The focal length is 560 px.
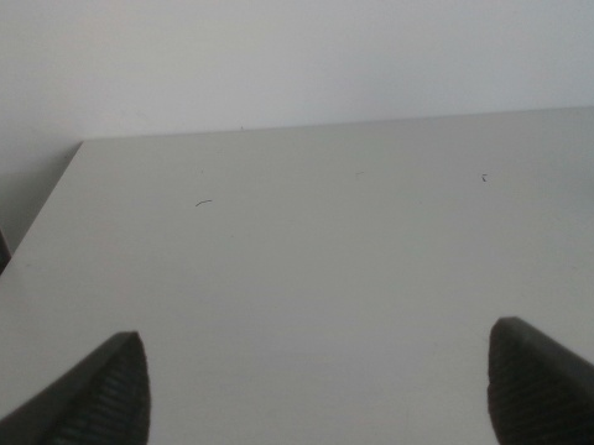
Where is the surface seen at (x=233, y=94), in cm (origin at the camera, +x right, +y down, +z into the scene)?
(-7.1, -14.2, 62.3)

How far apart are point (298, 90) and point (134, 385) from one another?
54.4 cm

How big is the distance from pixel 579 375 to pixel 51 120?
64.7cm

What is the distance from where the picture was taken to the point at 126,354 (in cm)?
10.7

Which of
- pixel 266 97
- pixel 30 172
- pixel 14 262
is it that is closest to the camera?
pixel 14 262

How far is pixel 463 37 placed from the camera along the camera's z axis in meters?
0.59

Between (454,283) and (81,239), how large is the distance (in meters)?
0.31

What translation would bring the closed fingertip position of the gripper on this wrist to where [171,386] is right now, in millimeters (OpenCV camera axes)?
(-81, 67, 219)

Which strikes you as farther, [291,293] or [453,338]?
[291,293]

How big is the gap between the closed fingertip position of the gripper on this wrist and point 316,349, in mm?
243

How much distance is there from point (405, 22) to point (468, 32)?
68 millimetres

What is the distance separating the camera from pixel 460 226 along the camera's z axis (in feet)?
1.54

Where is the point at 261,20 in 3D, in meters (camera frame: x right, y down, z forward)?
(-0.036, -0.208, 0.579)

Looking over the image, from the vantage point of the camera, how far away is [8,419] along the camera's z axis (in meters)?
0.08

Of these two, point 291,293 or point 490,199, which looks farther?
point 490,199

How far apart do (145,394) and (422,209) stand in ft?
1.33

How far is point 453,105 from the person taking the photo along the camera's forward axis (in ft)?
2.09

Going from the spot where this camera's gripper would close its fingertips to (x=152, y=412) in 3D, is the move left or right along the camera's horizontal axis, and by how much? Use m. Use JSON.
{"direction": "left", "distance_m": 0.088}

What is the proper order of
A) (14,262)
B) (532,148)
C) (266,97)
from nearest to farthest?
1. (14,262)
2. (532,148)
3. (266,97)

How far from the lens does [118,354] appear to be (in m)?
0.10

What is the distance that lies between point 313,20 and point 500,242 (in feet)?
0.98

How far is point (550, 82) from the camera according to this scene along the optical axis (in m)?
0.62

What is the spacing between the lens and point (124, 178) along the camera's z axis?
1.880ft

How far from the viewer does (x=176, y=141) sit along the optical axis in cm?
64.1

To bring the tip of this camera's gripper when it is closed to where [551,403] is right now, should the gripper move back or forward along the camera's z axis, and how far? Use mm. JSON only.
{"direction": "back", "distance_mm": 28}

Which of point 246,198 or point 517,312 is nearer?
point 517,312

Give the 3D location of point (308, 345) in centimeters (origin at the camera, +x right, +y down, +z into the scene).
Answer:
(0.8, 7.9, 36.0)
